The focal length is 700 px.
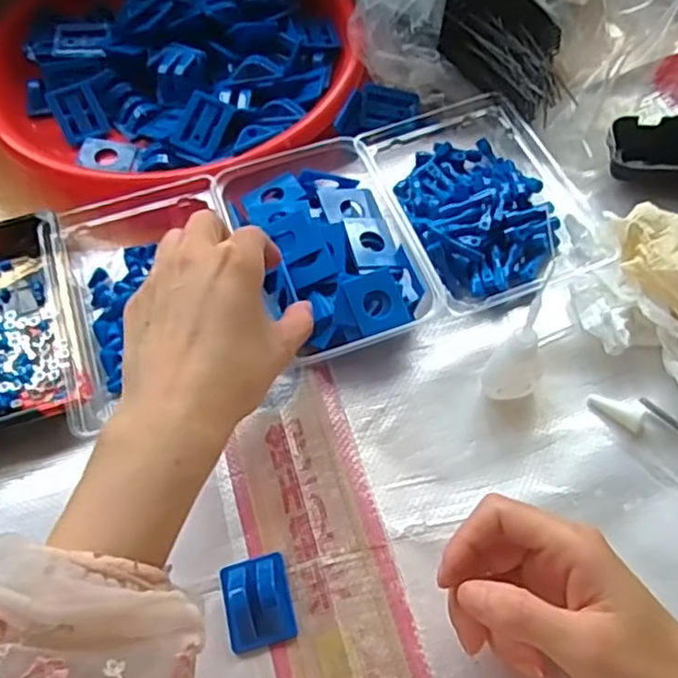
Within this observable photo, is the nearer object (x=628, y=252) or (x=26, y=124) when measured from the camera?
(x=628, y=252)

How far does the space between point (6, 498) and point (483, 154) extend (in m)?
0.394

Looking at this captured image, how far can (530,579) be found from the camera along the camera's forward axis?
1.078 ft

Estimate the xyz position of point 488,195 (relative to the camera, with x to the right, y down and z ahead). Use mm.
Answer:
(103, -98, 477)

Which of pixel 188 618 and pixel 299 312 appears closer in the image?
pixel 188 618

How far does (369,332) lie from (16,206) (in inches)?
11.82

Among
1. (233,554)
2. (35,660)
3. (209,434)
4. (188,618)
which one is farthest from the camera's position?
(233,554)

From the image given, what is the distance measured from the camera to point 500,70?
0.519m

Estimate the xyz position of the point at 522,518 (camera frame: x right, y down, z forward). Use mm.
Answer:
(84, 82, 315)

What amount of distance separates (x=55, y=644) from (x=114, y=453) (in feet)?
0.249

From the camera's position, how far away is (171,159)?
535 millimetres

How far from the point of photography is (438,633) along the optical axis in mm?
354

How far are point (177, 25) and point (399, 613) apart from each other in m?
0.478

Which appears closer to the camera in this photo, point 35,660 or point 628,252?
point 35,660

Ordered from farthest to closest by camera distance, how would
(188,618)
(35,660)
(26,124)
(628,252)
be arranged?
(26,124) > (628,252) > (188,618) > (35,660)

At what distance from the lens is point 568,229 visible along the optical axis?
1.554 feet

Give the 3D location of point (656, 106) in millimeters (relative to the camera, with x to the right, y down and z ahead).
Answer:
(257, -188, 555)

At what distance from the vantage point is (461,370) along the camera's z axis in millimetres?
434

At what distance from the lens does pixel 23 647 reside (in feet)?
0.804

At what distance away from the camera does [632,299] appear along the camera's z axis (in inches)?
16.75

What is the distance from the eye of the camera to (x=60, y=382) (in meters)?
0.454

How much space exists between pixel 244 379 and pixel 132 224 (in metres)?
0.253

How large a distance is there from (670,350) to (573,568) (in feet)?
0.586
